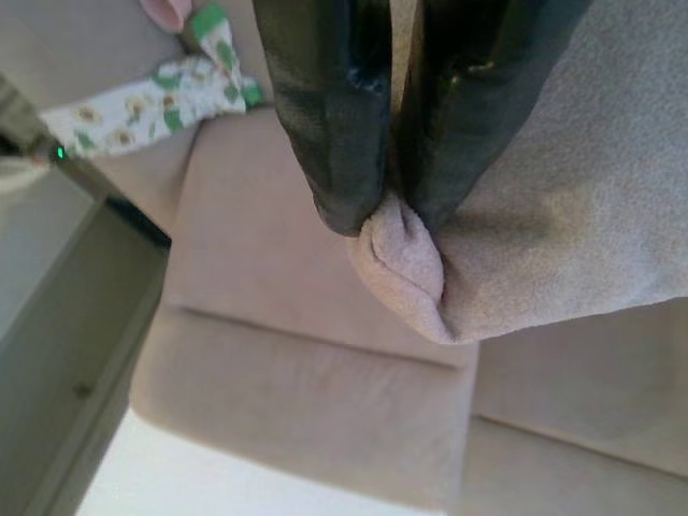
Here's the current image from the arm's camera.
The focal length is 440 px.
the green patterned cloth at x=161, y=96 camera distance = 66.4 centimeters.
the spot at x=361, y=162 range from camera = 6.8 centimeters.
camera depth of the spot at x=598, y=135 = 8.4 centimeters.
dist the green patterned cloth at x=161, y=96 to the spot at x=361, y=162 = 69.6 centimeters.
distance from camera to the spot at x=453, y=274 = 10.0 centimeters.
depth at the spot at x=624, y=87 = 8.1 centimeters.
